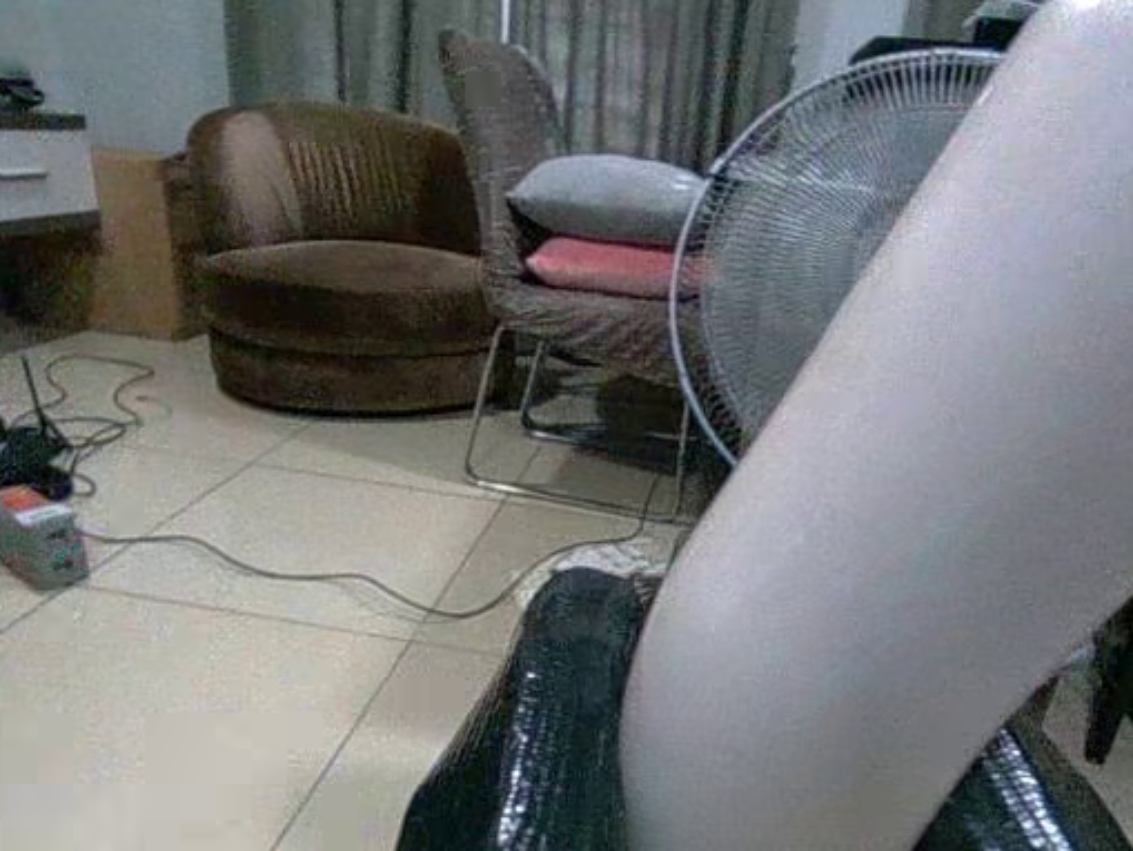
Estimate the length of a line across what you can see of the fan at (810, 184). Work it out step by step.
True size ≈ 33.0 cm
Edges: (683, 380), (895, 53)
Apparent size = √((895 − 683)² + (380 − 53)²) = 390 px
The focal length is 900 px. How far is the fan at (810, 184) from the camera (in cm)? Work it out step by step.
Depth = focal length × true size / apparent size = 900 × 33.0 / 390 = 76.2 cm
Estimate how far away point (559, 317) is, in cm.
155.6
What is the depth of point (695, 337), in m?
0.829
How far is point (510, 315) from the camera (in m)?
1.579
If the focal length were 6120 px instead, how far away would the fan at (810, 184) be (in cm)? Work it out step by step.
Depth = focal length × true size / apparent size = 6120 × 33.0 / 390 = 517.8 cm
